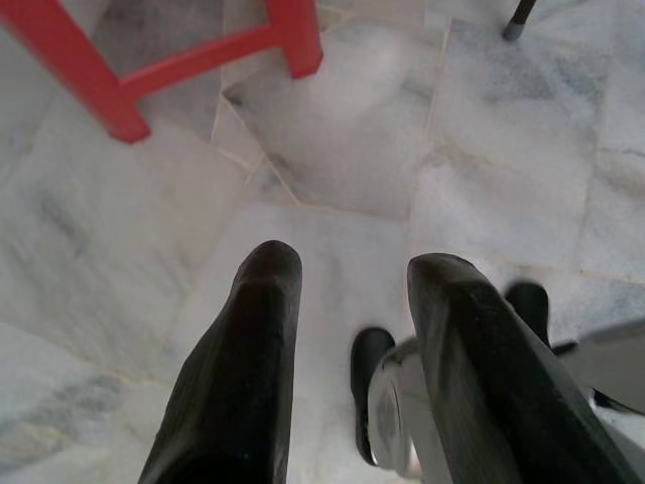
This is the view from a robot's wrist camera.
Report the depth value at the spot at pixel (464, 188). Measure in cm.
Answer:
64.2
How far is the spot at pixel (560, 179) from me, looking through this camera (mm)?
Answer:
648
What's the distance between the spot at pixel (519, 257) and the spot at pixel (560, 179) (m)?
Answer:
0.144
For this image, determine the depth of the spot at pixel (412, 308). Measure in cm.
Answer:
9.9
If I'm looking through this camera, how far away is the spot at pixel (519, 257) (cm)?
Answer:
63.4
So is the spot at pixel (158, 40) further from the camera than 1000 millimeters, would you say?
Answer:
No.
